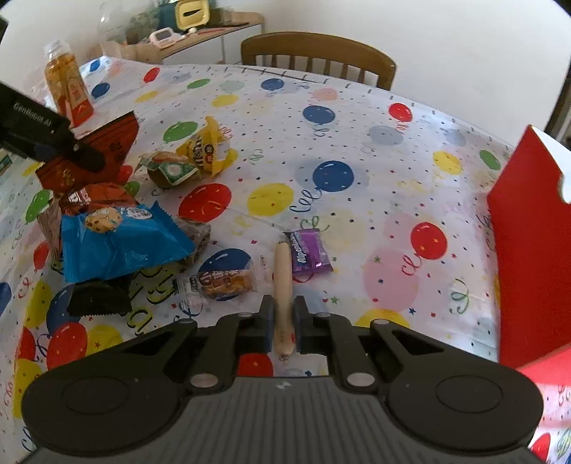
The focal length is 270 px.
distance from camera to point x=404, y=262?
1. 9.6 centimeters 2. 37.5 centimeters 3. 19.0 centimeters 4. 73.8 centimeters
3

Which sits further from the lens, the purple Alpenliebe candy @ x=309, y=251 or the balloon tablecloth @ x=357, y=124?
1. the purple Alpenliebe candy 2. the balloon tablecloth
2

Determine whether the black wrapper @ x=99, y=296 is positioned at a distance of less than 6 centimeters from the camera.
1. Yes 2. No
2

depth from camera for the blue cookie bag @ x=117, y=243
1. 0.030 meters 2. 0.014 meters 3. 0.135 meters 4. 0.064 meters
3

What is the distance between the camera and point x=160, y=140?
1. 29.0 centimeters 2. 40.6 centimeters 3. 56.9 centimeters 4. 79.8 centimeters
1

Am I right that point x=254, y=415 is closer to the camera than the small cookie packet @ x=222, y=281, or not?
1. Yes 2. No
1

